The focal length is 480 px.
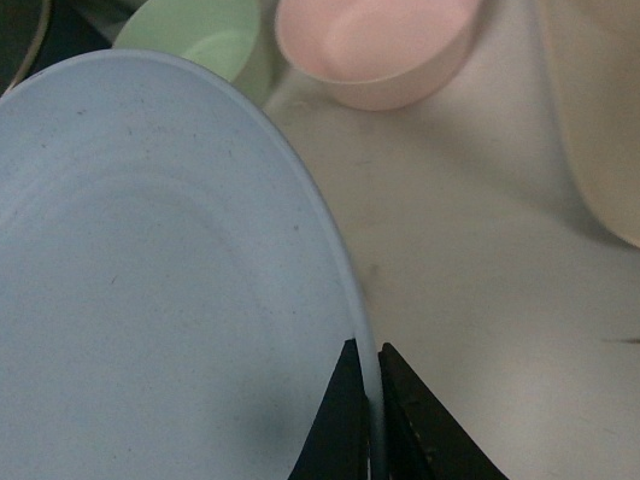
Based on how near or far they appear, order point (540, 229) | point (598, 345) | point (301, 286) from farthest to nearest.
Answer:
point (540, 229)
point (598, 345)
point (301, 286)

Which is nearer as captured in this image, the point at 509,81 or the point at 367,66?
the point at 509,81

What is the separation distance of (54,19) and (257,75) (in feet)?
0.44

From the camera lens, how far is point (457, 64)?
0.27 meters

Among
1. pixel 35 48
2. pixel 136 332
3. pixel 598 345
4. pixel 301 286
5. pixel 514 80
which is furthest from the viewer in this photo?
pixel 35 48

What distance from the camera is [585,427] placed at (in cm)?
20.1

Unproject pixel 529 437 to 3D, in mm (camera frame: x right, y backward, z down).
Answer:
(90, -206, 85)

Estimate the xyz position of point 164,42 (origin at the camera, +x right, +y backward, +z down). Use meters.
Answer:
(-0.109, -0.333, -0.138)

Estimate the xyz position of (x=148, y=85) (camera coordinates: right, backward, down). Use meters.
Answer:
(-0.049, -0.137, -0.045)

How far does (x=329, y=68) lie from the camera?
0.29m

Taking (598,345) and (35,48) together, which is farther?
(35,48)

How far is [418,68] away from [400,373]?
0.19 meters

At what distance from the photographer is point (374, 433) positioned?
0.08m

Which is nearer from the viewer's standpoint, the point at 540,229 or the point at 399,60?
the point at 540,229

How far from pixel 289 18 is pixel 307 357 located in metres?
0.23

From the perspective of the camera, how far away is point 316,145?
295mm

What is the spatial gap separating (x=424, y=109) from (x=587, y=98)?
8.2cm

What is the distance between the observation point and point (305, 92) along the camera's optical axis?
1.015 feet

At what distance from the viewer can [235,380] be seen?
122 mm

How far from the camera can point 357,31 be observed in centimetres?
30.6

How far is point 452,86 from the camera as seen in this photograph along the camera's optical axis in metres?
0.27

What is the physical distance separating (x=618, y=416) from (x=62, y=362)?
0.21 metres

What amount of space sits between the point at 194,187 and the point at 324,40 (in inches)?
7.91
